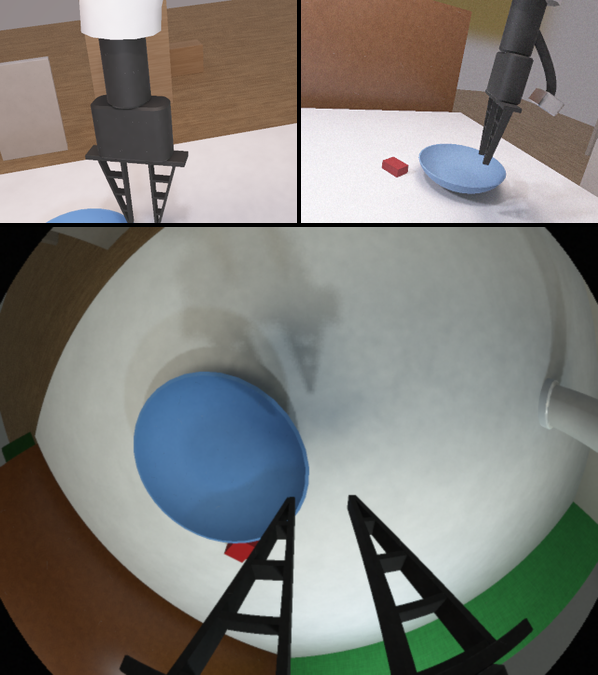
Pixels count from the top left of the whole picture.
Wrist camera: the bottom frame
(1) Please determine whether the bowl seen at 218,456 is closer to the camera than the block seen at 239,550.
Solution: Yes
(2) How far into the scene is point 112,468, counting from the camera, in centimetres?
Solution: 20.6 centimetres
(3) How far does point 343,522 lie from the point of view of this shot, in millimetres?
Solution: 235 millimetres
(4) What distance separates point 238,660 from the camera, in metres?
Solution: 0.464 metres
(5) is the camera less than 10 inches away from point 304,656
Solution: No
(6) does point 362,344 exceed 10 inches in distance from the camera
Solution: No
